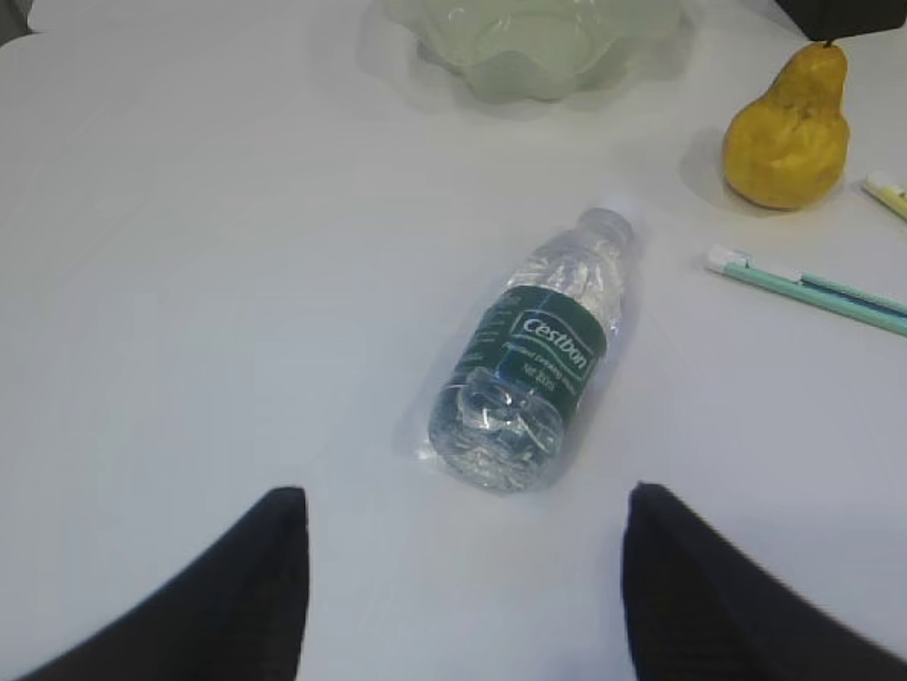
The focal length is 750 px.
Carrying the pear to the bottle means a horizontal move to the left in the frame.
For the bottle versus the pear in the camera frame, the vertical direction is down.
